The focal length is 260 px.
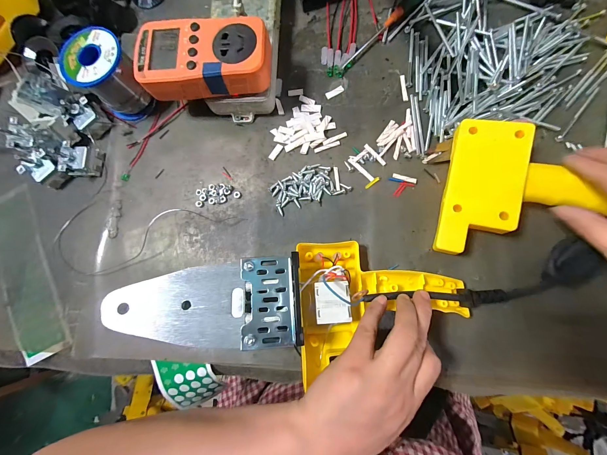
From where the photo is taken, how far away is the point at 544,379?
0.766 ft

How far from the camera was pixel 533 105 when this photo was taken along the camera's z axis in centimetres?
26.6

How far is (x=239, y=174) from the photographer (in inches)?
11.43

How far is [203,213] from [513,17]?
40.8cm

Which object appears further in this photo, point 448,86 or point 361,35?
point 361,35

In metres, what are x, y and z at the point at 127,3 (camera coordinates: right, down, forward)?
(-0.233, -0.296, 0.342)

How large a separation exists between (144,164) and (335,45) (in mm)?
265

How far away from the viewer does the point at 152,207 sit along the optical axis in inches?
11.69

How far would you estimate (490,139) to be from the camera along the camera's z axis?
0.776 ft

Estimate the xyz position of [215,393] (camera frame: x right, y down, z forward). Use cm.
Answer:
(-10.0, 18.8, 29.3)

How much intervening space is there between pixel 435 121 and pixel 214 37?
0.23m

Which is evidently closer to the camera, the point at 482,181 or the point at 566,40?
the point at 482,181

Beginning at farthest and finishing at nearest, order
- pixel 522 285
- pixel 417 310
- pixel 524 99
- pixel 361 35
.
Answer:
1. pixel 361 35
2. pixel 524 99
3. pixel 522 285
4. pixel 417 310

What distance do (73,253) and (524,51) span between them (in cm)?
53.4

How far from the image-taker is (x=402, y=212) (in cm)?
26.7

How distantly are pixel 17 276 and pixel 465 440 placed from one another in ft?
1.88

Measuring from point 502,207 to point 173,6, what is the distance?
44.6 cm

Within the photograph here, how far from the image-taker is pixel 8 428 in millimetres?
1043

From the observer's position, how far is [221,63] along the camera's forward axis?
0.778 feet

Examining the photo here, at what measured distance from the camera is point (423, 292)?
23.0 centimetres

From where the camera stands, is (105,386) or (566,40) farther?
(105,386)

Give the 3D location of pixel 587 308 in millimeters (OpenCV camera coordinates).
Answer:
(267, 76, 242)

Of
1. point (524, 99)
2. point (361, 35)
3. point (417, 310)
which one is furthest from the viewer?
point (361, 35)
